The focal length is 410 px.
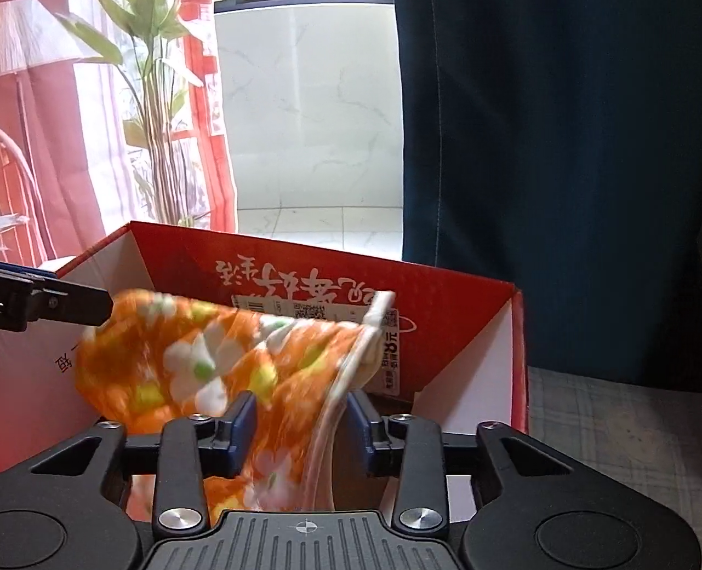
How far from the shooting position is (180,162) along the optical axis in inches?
30.65

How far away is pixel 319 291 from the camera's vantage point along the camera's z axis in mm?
279

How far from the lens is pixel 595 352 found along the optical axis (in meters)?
0.347

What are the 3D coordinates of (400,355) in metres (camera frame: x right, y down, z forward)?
(0.035, 0.049, 0.282)

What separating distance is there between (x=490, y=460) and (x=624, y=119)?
0.934 feet

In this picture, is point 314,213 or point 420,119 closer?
point 420,119

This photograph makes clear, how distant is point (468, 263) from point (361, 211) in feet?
5.372

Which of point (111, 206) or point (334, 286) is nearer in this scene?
point (334, 286)

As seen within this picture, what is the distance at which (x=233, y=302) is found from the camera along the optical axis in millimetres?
309

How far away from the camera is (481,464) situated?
80 millimetres

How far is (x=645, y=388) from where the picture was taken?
0.337 meters

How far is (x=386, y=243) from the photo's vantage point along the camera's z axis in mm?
1686

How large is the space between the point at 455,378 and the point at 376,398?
0.241 feet

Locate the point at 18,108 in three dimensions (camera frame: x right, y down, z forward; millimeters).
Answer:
(-469, -269, 405)

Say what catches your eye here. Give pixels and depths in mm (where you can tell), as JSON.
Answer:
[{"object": "red box", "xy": [512, 358], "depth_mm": 193}, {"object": "blurred orange cloth", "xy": [222, 358]}]

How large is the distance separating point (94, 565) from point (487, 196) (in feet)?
1.148

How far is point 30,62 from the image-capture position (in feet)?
1.297

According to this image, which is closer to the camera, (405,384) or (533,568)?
(533,568)
